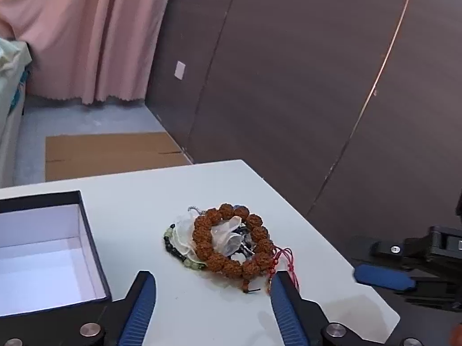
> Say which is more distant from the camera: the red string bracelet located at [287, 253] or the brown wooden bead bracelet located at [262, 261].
I think the red string bracelet.
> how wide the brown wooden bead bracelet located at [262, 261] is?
About 9.0 cm, judging by the image.
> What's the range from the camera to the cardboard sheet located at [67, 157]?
107.5 cm, roughly.
